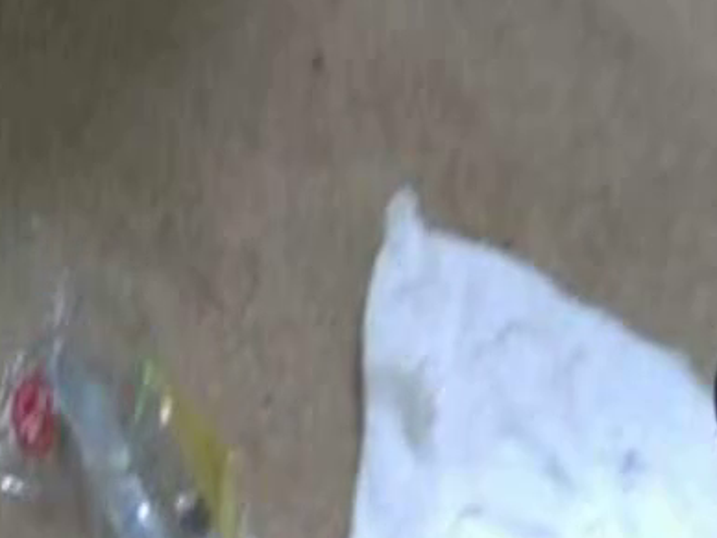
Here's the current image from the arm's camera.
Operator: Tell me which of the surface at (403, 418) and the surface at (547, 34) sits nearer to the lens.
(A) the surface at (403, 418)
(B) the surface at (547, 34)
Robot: A
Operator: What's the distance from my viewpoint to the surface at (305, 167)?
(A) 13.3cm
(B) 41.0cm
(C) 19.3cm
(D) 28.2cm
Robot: D
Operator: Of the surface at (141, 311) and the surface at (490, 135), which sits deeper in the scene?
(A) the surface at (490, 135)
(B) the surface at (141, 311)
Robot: A
